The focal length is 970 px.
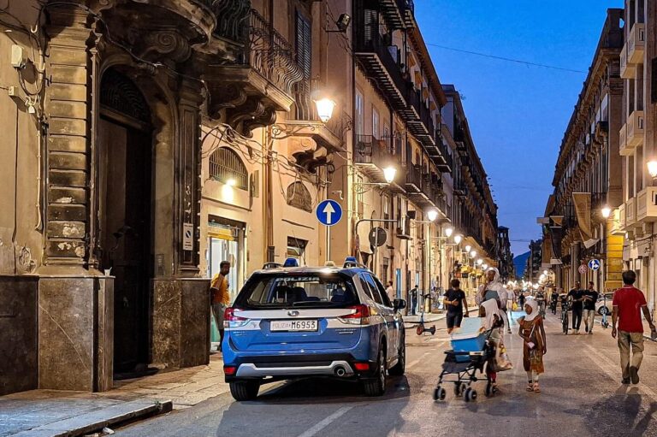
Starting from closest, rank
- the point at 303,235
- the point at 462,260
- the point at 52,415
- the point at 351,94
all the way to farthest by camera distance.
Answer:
the point at 52,415
the point at 303,235
the point at 351,94
the point at 462,260

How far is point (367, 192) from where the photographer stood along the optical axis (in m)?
34.7

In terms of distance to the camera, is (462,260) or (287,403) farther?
(462,260)

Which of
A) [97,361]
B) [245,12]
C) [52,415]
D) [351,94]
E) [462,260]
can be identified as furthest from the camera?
[462,260]

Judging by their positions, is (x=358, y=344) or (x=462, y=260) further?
(x=462, y=260)

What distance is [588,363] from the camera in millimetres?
17719

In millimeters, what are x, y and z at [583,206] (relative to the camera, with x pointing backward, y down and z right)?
(-58312, -719, 15330)

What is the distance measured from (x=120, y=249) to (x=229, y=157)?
204 inches

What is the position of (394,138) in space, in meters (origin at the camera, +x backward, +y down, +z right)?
(-42.09, -3.48, 2.87)

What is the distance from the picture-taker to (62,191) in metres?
12.4

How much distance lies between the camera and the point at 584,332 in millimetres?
31359

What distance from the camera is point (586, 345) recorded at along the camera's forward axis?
78.1 feet

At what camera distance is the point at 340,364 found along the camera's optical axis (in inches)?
454

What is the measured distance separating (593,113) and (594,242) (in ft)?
40.2

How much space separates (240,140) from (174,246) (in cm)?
514

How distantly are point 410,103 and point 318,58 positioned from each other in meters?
15.6

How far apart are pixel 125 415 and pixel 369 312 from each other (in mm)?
3288

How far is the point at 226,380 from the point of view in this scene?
11766 millimetres

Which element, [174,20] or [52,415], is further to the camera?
[174,20]

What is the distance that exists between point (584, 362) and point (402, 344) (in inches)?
184

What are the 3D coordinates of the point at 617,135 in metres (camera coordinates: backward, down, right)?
(-54.09, -4.62, 16.08)

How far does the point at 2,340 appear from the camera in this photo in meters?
11.3

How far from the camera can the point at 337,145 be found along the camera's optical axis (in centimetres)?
2661
